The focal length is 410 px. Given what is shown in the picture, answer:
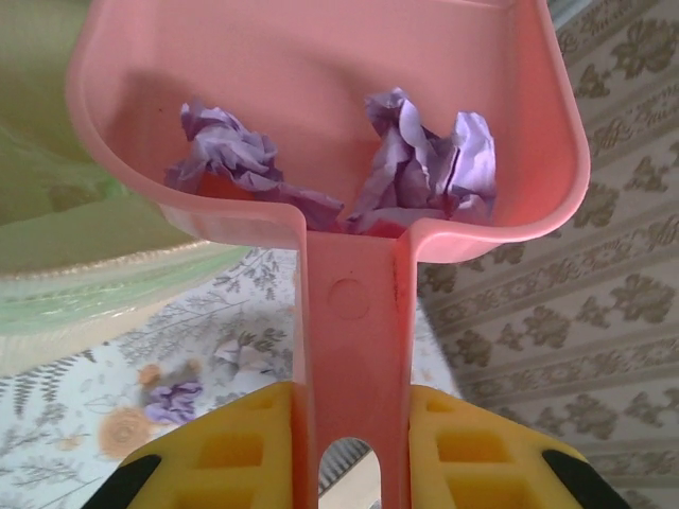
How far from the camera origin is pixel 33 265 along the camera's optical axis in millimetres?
133

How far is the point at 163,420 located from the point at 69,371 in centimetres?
9.7

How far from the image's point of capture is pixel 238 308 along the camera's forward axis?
505 mm

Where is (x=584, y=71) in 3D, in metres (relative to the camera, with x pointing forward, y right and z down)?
(0.544, 0.321, -0.245)

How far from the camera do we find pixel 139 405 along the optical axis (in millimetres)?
400

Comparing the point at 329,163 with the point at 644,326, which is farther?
the point at 644,326

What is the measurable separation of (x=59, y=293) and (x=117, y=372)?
0.962 feet

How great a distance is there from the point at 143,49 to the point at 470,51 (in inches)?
4.33

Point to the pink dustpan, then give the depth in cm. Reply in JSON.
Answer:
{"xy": [318, 95], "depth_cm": 13.6}

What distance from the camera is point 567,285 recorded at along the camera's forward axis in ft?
1.96

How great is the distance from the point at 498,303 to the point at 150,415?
1.740 feet

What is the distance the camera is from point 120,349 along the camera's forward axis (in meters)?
0.41

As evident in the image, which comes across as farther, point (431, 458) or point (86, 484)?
point (86, 484)

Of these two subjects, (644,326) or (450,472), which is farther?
(644,326)

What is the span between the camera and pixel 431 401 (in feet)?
0.26

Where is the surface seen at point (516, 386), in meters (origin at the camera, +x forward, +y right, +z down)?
(0.678, 0.286, 0.217)

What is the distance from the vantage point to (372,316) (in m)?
0.09

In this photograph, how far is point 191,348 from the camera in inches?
17.78
